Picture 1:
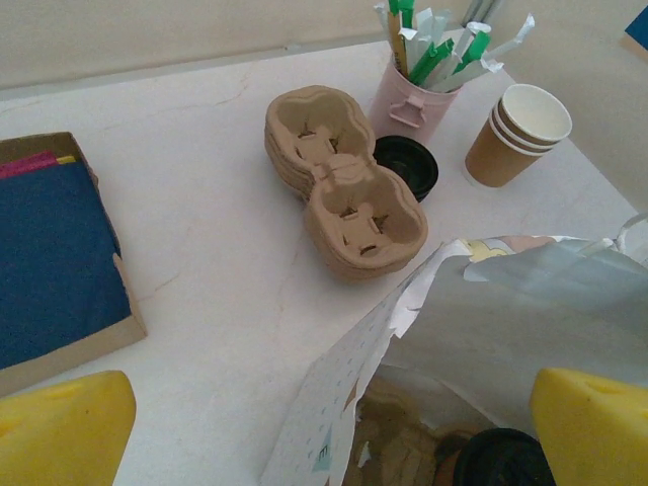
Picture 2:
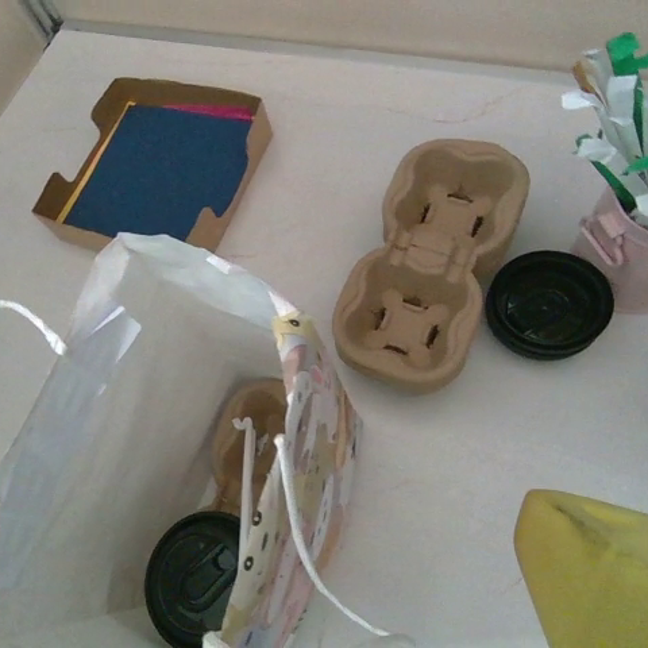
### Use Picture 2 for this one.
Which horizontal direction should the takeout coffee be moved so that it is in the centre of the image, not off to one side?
right

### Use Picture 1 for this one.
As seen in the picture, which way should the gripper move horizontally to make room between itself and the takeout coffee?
left

